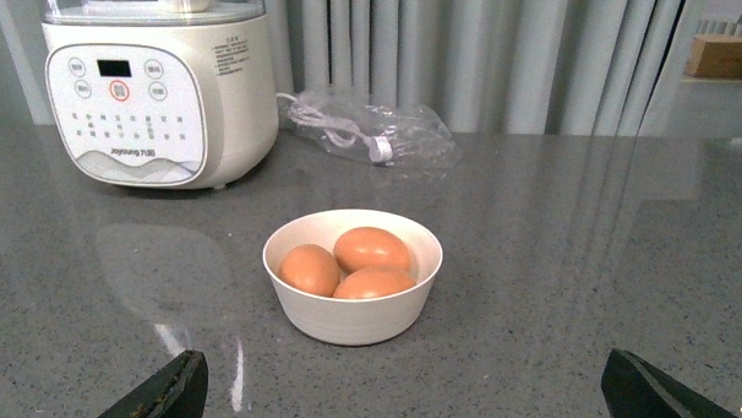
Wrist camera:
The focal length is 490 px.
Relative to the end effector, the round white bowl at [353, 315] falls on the left.
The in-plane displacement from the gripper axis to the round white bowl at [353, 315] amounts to 0.01 m left and 0.10 m down.
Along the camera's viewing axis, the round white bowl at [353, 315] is 0.28 m out.
